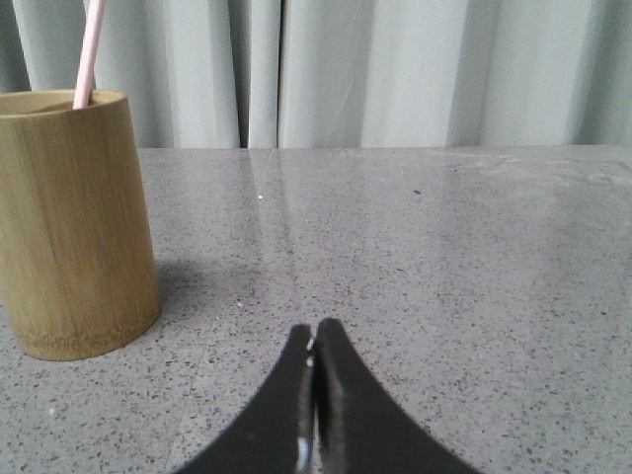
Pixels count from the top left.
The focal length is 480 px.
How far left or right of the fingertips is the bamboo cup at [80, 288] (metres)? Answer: 0.119 meters to the left, approximately.
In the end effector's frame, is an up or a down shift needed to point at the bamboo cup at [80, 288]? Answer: Shift down.
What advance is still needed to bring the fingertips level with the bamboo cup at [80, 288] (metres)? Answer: 0.118 meters ahead.
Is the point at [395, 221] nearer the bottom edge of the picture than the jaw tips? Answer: No.
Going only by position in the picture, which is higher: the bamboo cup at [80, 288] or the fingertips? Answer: In the picture, the bamboo cup at [80, 288] appears higher than the fingertips.
